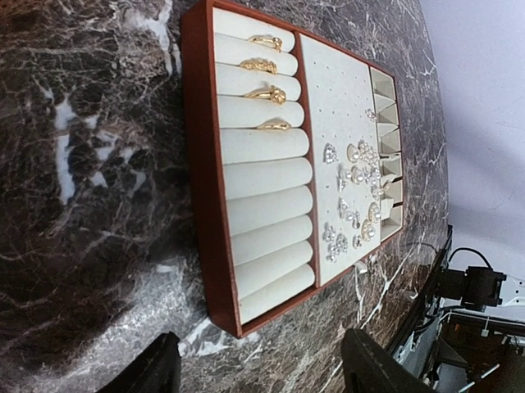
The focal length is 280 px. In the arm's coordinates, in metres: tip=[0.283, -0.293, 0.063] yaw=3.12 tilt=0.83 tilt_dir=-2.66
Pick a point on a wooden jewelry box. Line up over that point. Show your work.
Wooden jewelry box: at (294, 138)
Where the gripper would land: (192, 305)
Gap right in the picture: about 0.048 m
Gap up in the picture: about 0.080 m
Picture right, in the arm's axes = (cos(yaw), sin(yaw)) = (cos(3.12), sin(3.12)) = (-1.000, 0.022)
Picture up, in the arm's axes = (-sin(yaw), cos(yaw)) = (-0.022, -1.000)
Move = gap right * picture right + gap up * picture up = 0.048 * (-1.000, 0.022) + 0.080 * (-0.022, -1.000) = (-0.050, -0.079) m
New position = tip + move = (0.283, -0.293) + (-0.050, -0.079) = (0.233, -0.372) m
Length of the move = sqrt((-0.050)^2 + (-0.079)^2) = 0.093 m
Lined up before moving (within 0.02 m)? 0.093 >= 0.02, so no
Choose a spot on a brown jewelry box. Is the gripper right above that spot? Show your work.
Brown jewelry box: at (201, 112)
Where the gripper would land: (192, 305)
Gap right in the picture: about -0.001 m
Gap up in the picture: about 0.088 m
Picture right, in the arm's axes = (cos(yaw), sin(yaw)) = (cos(3.12), sin(3.12)) = (-1.000, 0.022)
Picture up, in the arm's axes = (-sin(yaw), cos(yaw)) = (-0.022, -1.000)
Move = gap right * picture right + gap up * picture up = -0.001 * (-1.000, 0.022) + 0.088 * (-0.022, -1.000) = (-0.001, -0.088) m
New position = tip + move = (0.283, -0.293) + (-0.001, -0.088) = (0.282, -0.381) m
Length of the move = sqrt((-0.001)^2 + (-0.088)^2) = 0.088 m
Lined up (within 0.02 m)? 0.088 >= 0.02, so no
